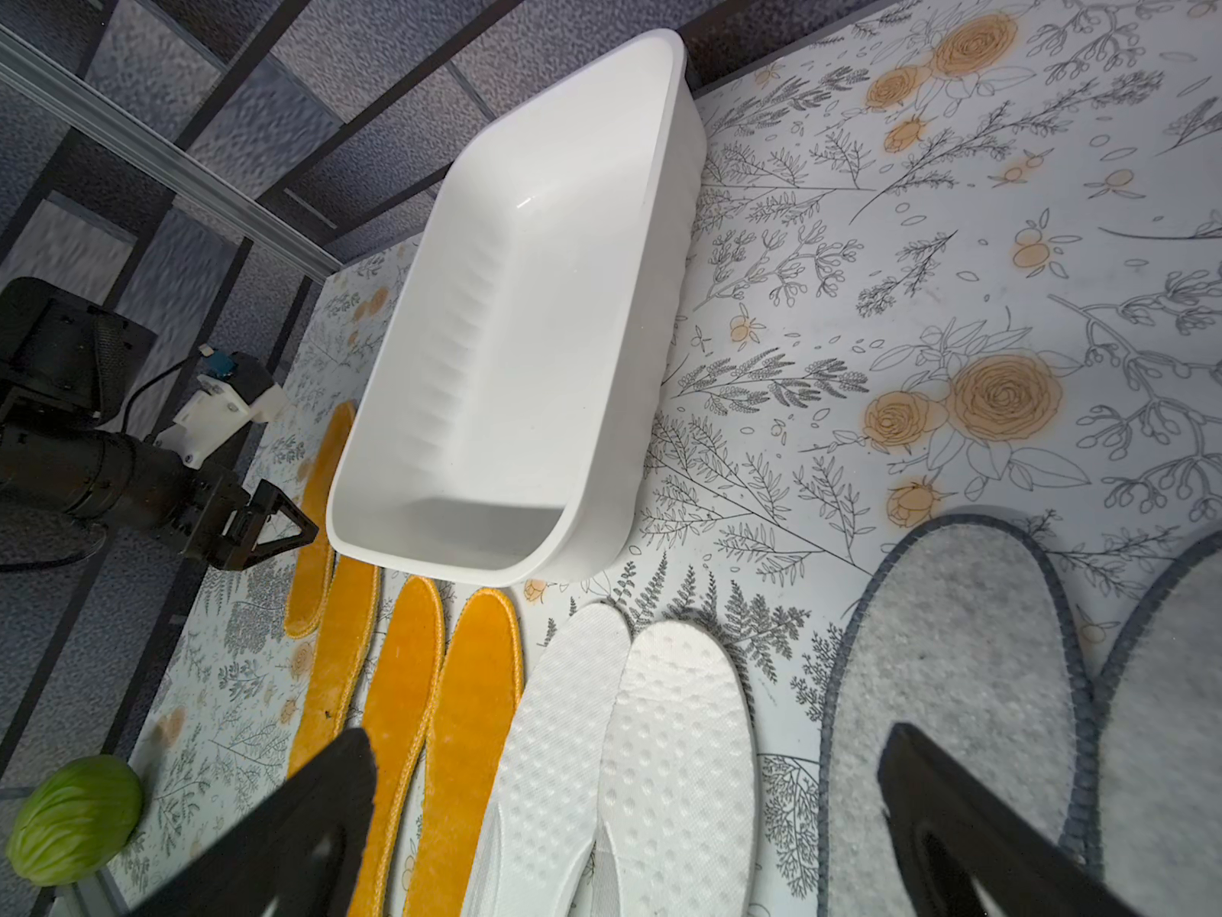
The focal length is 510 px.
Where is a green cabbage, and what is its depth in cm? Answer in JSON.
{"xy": [78, 816], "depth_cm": 47.6}
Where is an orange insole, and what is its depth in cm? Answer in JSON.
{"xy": [480, 682], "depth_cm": 31.9}
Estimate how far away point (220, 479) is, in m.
0.389
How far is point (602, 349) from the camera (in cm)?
36.3
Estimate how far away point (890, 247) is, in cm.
26.9
